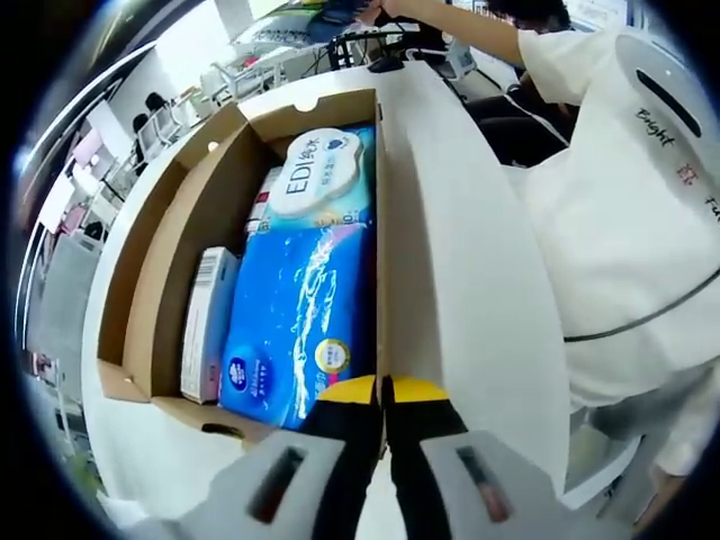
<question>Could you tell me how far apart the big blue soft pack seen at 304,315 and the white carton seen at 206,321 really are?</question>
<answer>About 7.7 centimetres</answer>
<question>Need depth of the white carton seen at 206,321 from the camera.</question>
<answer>About 13.1 centimetres</answer>
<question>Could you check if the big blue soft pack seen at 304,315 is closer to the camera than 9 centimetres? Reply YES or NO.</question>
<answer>NO</answer>
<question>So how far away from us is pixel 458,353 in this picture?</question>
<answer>About 16.4 centimetres</answer>
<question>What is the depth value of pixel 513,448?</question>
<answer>About 12.3 centimetres</answer>
